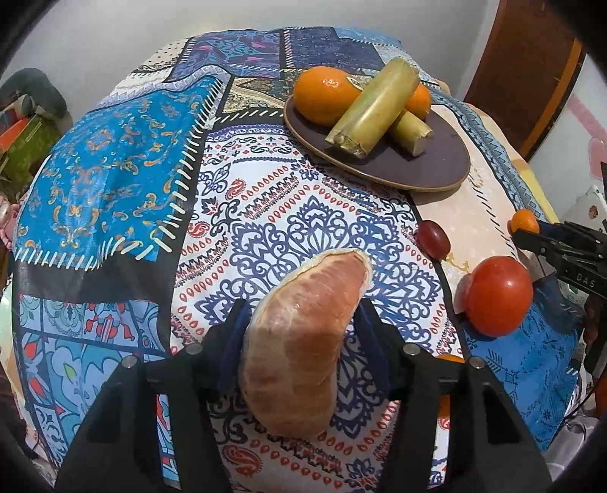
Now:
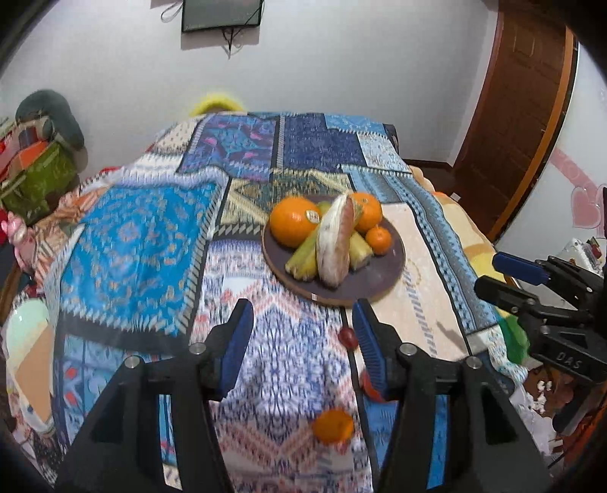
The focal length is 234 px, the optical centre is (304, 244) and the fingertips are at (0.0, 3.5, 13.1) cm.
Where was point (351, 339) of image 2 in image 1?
[439, 241]
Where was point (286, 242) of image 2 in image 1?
[320, 116]
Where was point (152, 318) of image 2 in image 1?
[118, 239]
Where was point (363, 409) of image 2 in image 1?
[468, 351]
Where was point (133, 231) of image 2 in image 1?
[106, 136]
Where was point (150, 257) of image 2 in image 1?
[124, 159]
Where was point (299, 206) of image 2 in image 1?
[334, 73]
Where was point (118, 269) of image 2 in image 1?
[82, 186]
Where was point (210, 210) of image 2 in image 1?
[209, 101]
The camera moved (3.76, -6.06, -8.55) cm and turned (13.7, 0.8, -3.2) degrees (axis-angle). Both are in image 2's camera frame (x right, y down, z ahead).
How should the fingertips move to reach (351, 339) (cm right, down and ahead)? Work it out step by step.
Same point in image 1: (439, 241)
Lens distortion: too large to triangulate
Estimated depth ~ 21.6 cm
Right of the camera ~ 4.7 cm
Down from the camera ~ 9.5 cm
Offset = (right, down, depth) - fingertips = (4.7, 9.5, 21.6) - (0.0, 3.5, 13.1) = (4.7, 6.0, 8.5) cm
Between the fingers? no
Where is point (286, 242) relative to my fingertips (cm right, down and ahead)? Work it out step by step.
Same point in image 1: (320, 116)
Lens distortion: too large to triangulate
Estimated depth ~ 28.6 cm
Right of the camera = (x - centre x) * depth / focal length = (286 - 304) * 28.6 / 234 = -2.2 cm
Down from the camera = (y - centre y) * depth / focal length = (242 - 244) * 28.6 / 234 = -0.2 cm
Offset = (right, down, depth) - fingertips = (-2.2, -0.2, 28.6) - (0.0, 3.5, 13.1) = (-2.2, -3.7, 15.5) cm
Between the fingers? no
